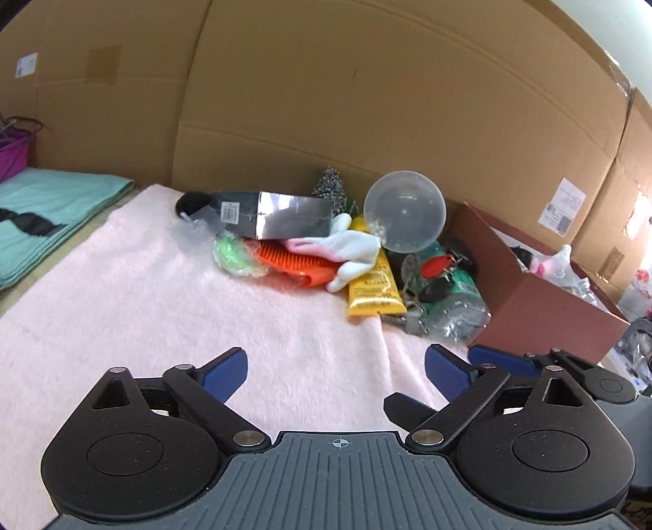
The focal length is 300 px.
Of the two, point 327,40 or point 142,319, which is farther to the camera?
point 327,40

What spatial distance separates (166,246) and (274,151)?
176mm

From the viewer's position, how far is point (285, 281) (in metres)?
0.281

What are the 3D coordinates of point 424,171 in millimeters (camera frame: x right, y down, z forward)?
(114, -136, 366)

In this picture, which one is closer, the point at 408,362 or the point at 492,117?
the point at 408,362

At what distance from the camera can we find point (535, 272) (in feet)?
1.167

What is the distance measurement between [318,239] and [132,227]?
200 mm

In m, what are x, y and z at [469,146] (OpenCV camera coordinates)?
(0.174, -0.171, 0.346)

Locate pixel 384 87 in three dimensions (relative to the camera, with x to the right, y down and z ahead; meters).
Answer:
(0.056, -0.223, 0.307)

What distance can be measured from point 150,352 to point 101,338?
39 millimetres

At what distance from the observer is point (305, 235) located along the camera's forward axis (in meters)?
0.297

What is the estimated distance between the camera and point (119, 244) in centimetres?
23.8

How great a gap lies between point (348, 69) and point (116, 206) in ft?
1.088

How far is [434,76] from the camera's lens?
0.974 feet

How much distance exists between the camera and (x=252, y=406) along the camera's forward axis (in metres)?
0.169

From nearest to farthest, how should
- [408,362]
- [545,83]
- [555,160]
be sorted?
[408,362] → [545,83] → [555,160]

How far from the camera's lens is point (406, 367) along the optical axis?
237mm

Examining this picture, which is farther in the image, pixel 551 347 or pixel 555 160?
pixel 555 160

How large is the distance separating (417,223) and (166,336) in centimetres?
24.8

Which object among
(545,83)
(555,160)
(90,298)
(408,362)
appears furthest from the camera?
(555,160)

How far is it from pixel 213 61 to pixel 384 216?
283mm

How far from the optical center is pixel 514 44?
0.851 feet

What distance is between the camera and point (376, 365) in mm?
228
